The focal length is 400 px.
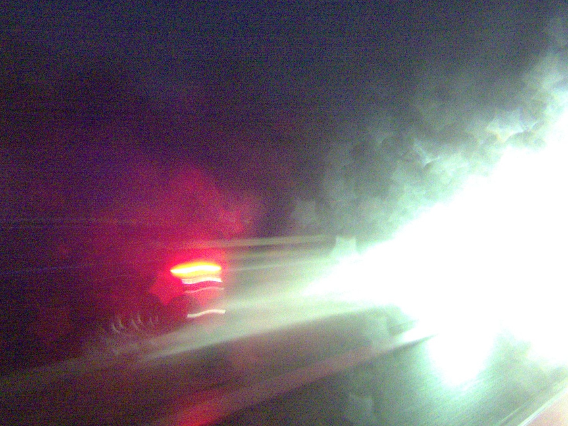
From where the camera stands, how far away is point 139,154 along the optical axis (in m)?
19.2

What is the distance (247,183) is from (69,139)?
30.5 ft

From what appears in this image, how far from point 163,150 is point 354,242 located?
11419 millimetres

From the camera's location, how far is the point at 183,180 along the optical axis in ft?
79.2

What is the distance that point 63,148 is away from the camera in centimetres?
2057

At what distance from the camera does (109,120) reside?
19.9 meters

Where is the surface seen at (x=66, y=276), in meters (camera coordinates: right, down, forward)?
(-1.94, 0.55, 3.67)

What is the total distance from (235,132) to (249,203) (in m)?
4.18

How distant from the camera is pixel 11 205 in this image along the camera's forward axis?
707 inches

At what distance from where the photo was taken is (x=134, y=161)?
61.0ft

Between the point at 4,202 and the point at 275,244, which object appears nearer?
the point at 4,202

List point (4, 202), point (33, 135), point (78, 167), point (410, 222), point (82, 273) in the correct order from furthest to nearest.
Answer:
point (410, 222), point (78, 167), point (33, 135), point (4, 202), point (82, 273)

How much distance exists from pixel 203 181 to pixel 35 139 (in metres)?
8.13

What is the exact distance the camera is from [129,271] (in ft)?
13.4

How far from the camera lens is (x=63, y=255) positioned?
405cm

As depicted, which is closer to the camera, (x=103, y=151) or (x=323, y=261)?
(x=323, y=261)

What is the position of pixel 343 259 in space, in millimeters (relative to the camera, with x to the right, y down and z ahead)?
(2229, 1660, 14706)

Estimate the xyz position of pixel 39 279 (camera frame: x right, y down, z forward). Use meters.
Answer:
(-2.11, 0.56, 3.55)

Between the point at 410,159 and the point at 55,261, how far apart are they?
47.6 m

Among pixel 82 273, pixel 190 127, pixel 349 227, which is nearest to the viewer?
pixel 82 273

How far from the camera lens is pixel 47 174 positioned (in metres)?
19.5

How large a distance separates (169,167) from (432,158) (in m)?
29.8
